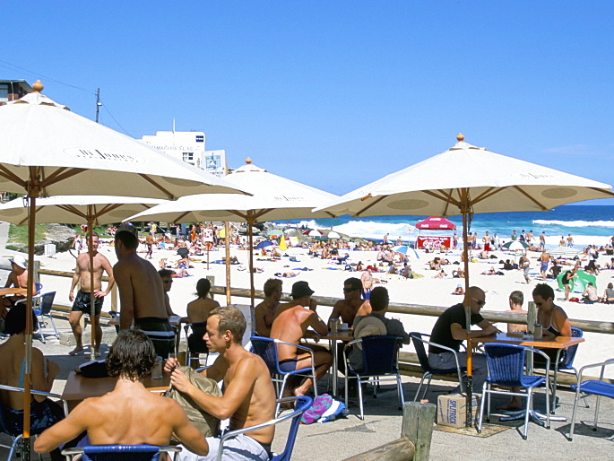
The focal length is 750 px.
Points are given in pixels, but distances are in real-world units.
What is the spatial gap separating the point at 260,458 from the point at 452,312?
11.3 ft

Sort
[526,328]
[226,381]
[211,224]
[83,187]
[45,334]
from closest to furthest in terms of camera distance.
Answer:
[226,381] → [83,187] → [526,328] → [45,334] → [211,224]

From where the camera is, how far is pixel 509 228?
77983mm

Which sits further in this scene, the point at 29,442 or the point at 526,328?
the point at 526,328

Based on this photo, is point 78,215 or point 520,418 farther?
point 78,215

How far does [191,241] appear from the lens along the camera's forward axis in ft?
148

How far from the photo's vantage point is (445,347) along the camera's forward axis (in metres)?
6.50

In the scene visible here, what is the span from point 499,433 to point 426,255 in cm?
3379

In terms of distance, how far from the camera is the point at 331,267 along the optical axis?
31.3 m

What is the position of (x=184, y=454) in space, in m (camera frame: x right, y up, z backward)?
(-0.61, -1.11, -3.67)

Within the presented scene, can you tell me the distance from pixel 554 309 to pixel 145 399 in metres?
4.78

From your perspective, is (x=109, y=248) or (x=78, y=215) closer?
(x=78, y=215)

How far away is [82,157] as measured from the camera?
385cm

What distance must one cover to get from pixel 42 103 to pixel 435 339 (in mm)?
4132

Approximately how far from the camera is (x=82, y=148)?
12.9 feet

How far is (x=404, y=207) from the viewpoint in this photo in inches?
299

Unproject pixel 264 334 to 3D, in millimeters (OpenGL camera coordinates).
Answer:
(-435, -1068, -7665)

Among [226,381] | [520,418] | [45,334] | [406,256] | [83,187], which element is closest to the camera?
[226,381]

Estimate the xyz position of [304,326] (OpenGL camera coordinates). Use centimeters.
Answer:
(-3, -87, -672)

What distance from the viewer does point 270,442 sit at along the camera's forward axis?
3.88 metres

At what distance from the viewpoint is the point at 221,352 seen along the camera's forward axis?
4.08m

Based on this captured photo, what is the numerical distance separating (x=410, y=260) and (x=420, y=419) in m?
33.1

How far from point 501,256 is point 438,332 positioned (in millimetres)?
34424
